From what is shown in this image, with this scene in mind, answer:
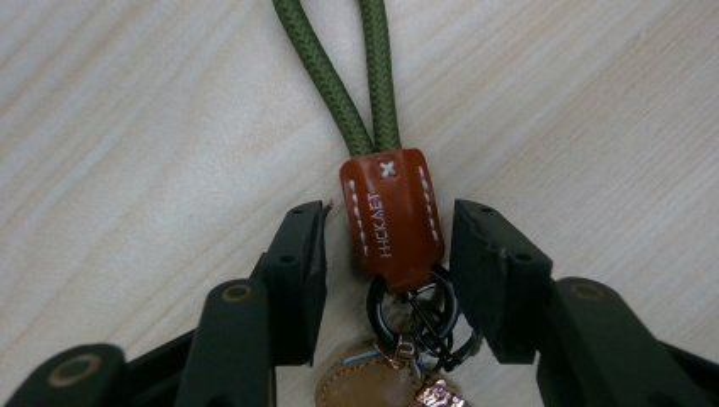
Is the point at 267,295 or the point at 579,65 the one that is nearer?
the point at 267,295

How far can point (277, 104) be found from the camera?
0.354 feet

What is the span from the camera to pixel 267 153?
0.109 meters

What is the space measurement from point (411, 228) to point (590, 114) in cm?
6.6

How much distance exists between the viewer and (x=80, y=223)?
0.111m

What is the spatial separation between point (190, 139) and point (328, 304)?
6.4cm

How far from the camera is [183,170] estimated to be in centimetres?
11.0

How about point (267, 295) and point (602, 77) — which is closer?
point (267, 295)

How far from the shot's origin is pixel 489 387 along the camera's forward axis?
116mm

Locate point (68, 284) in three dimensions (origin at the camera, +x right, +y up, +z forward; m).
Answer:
(-0.090, -0.025, 0.113)

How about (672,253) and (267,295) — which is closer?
(267,295)

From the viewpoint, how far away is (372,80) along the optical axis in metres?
0.103

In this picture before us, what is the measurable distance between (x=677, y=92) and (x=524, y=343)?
9.7 centimetres

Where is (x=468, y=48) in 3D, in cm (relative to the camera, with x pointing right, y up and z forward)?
(3.3, 4.5, 10.7)

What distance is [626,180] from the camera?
11.2 cm

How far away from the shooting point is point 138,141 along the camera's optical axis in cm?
10.9

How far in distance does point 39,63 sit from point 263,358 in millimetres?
115

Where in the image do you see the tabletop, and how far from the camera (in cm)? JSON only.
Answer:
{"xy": [134, 126], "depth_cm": 10.8}
